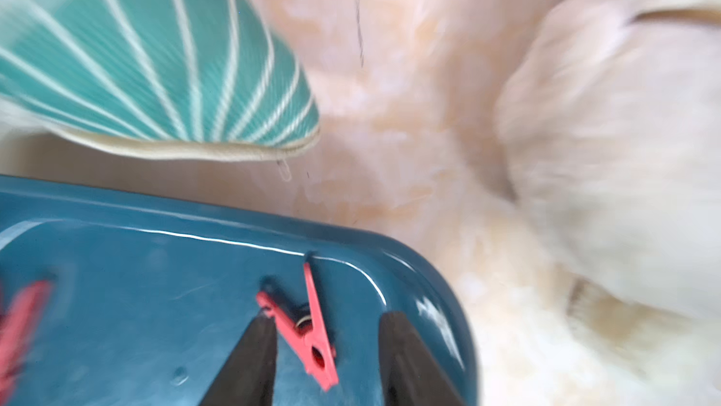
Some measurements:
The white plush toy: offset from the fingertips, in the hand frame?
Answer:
11.1cm right, then 5.1cm up, then 4.8cm forward
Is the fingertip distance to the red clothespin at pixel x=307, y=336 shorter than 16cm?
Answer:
Yes
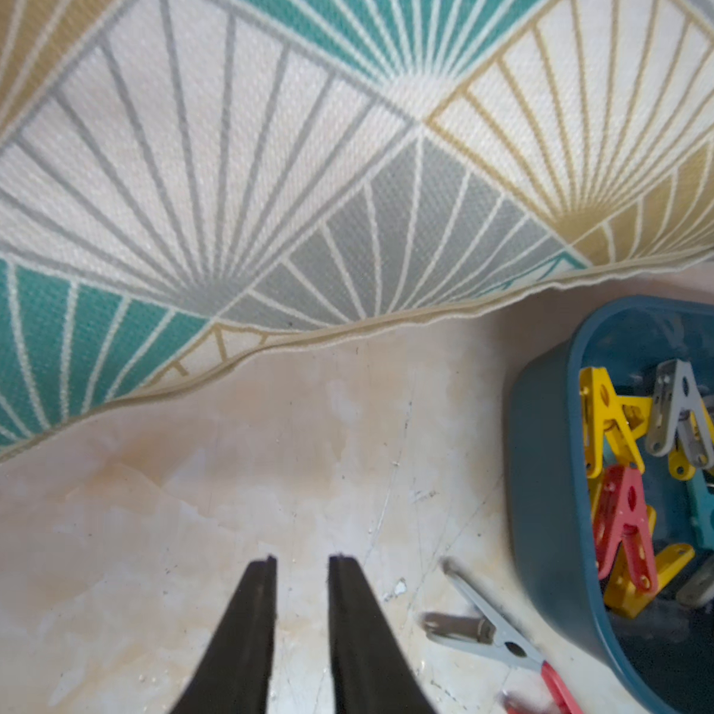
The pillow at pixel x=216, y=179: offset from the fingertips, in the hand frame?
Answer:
2.1cm left, then 7.9cm up, then 4.7cm forward
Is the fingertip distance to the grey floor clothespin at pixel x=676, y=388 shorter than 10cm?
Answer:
No
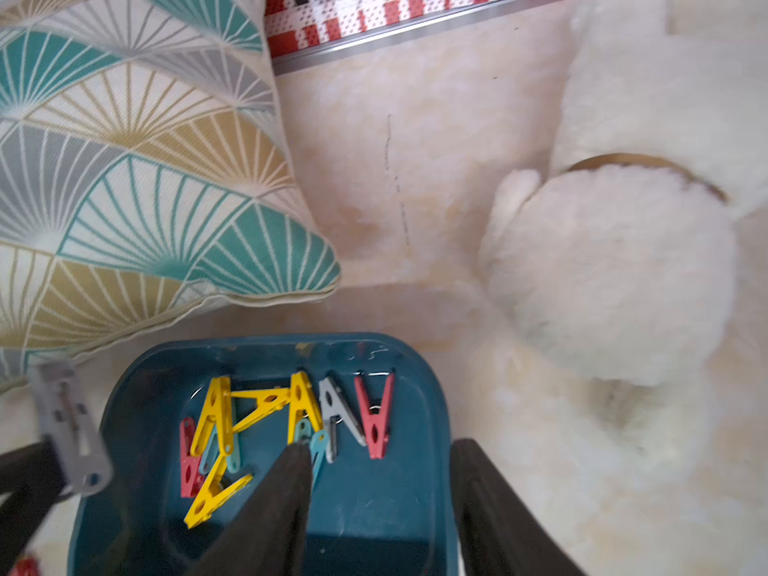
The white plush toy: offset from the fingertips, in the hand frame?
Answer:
16.3cm right, then 9.2cm up, then 12.5cm forward
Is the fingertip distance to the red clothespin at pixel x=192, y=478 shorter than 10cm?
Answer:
No
